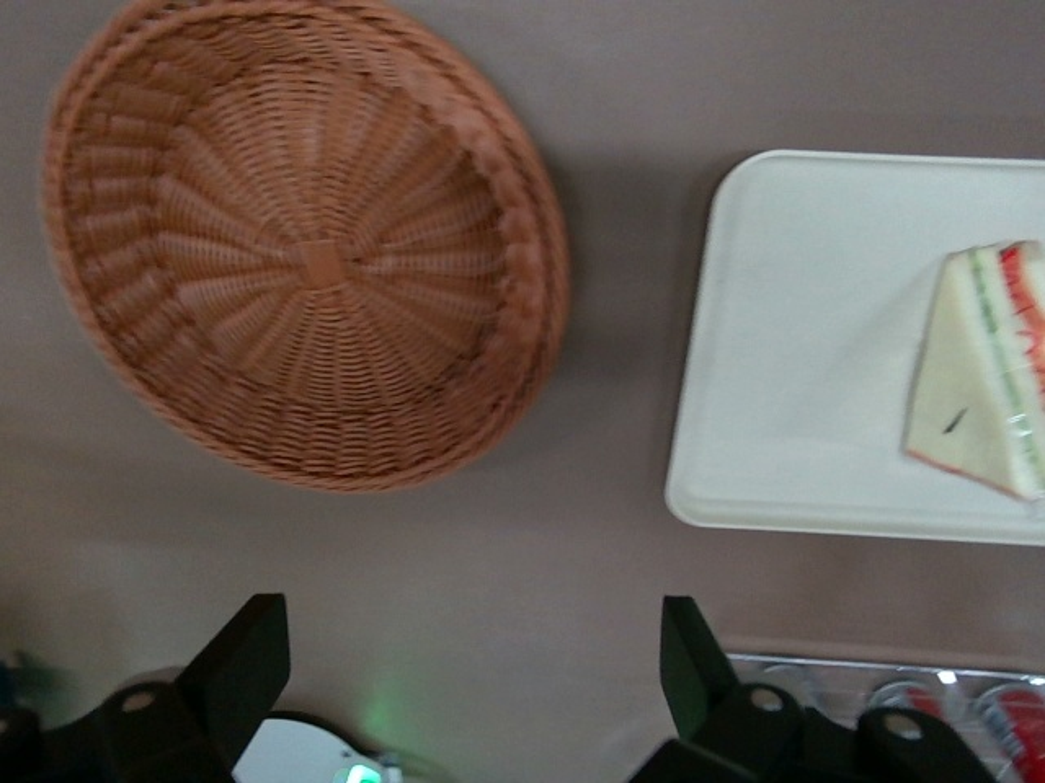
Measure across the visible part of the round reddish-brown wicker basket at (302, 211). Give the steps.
Physical span ≈ 28.5 cm
Opposite edges: (54, 245), (565, 245)
Apparent span = 565 - 54 = 511 px
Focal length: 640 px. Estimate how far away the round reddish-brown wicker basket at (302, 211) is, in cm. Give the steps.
Depth = focal length * physical span / apparent span = 640 * 28.5 / 511 = 35.7 cm
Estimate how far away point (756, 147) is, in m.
0.357
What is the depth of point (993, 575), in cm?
49.7
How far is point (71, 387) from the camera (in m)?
0.463
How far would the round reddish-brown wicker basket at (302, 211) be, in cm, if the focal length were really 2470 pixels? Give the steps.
Depth = focal length * physical span / apparent span = 2470 * 28.5 / 511 = 137.8 cm
